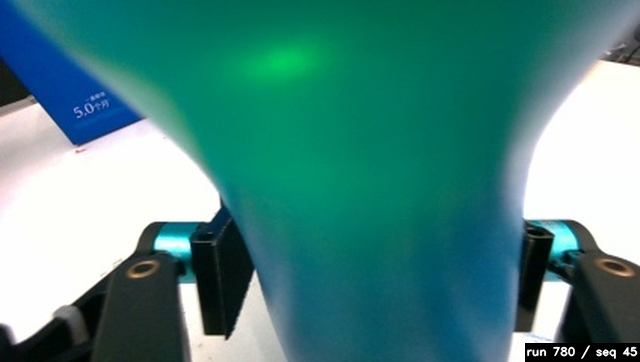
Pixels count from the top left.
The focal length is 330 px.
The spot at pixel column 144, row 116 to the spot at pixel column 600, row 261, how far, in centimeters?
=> 38.6
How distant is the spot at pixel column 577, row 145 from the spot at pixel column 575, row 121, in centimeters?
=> 2.7
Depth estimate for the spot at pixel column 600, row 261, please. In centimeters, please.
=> 6.6
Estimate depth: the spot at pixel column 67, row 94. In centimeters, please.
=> 30.5
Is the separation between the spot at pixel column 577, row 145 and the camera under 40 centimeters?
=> yes
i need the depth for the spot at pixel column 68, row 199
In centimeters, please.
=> 26.1
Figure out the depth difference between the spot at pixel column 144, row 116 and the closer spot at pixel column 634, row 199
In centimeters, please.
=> 18.4
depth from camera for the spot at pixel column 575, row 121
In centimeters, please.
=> 21.9
